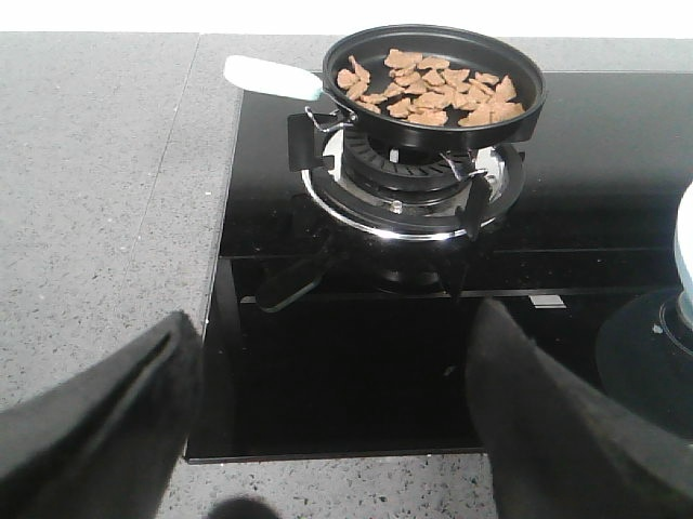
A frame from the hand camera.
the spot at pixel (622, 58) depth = 63.1 cm
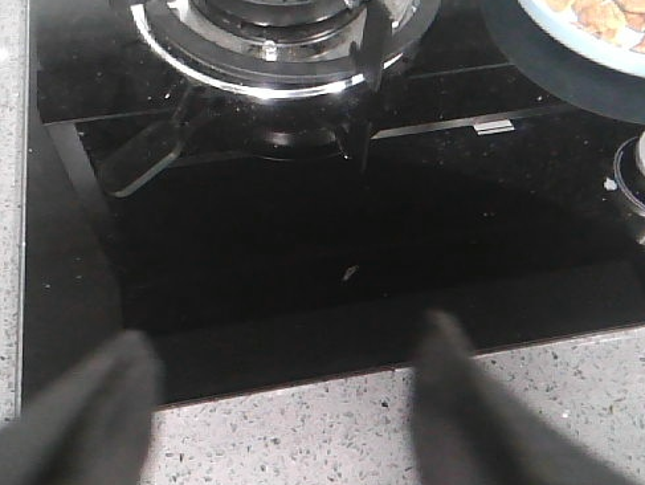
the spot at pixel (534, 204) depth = 32.4 cm
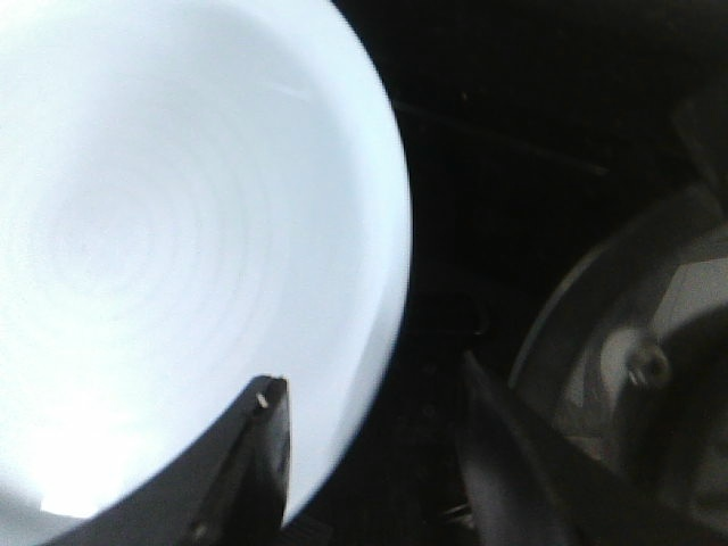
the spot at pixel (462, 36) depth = 17.1 cm
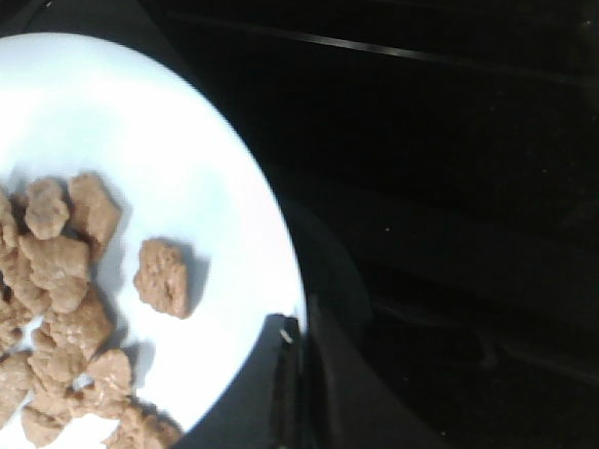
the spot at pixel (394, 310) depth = 17.2 cm
